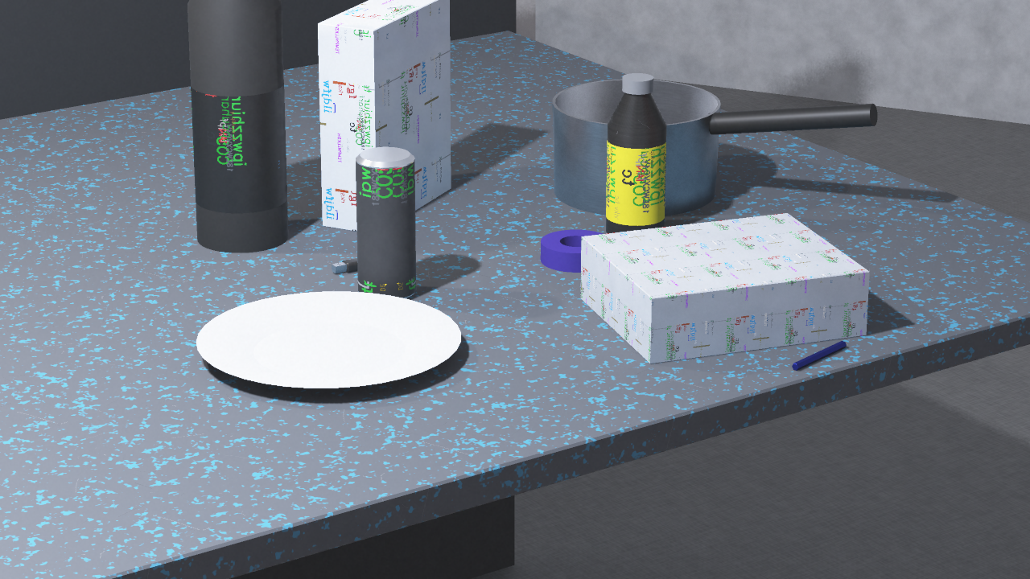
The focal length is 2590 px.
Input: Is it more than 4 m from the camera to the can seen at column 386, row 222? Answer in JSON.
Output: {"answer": false}
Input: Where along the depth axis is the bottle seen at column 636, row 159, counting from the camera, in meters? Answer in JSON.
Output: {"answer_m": 2.48}
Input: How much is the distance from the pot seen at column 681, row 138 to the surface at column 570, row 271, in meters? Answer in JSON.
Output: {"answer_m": 0.22}
